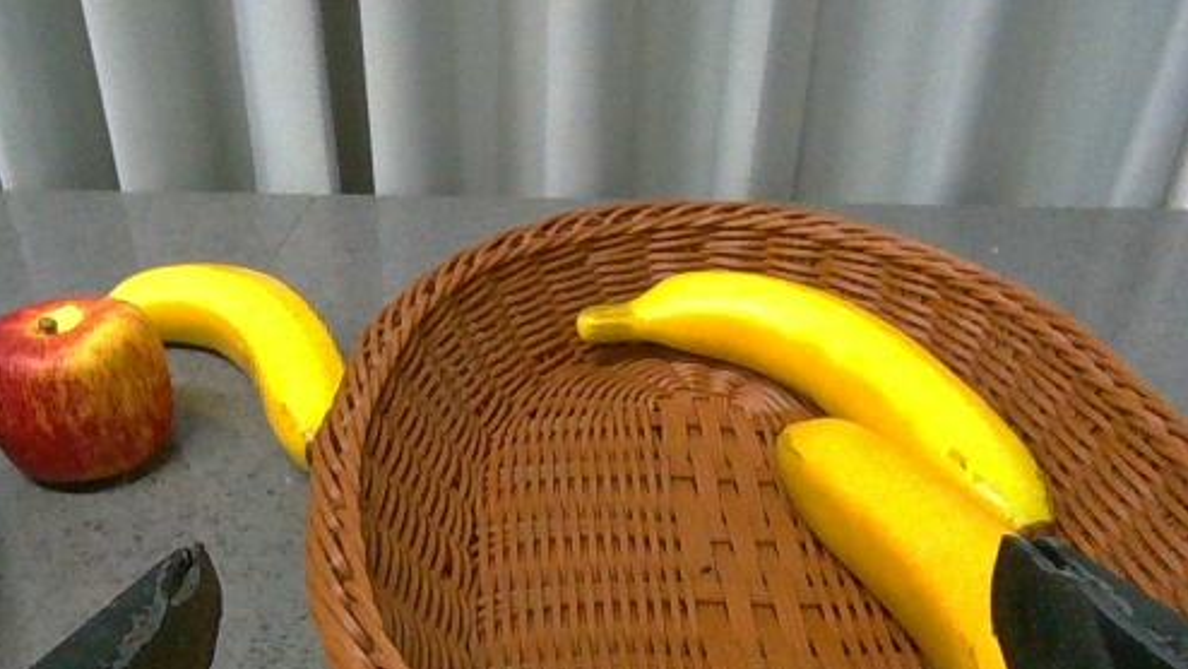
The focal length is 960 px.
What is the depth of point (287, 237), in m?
0.586
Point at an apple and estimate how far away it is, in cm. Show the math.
Position in the image: (68, 374)
Endpoints: (54, 301), (91, 483)
Apparent size = sqrt((91 - 54)^2 + (483 - 301)^2) = 186 px
Real size ≈ 7.2 cm
Distance = focal length * real size / apparent size = 960 * 7.2 / 186 = 37.2 cm
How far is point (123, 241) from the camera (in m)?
0.579
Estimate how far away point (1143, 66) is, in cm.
60.0
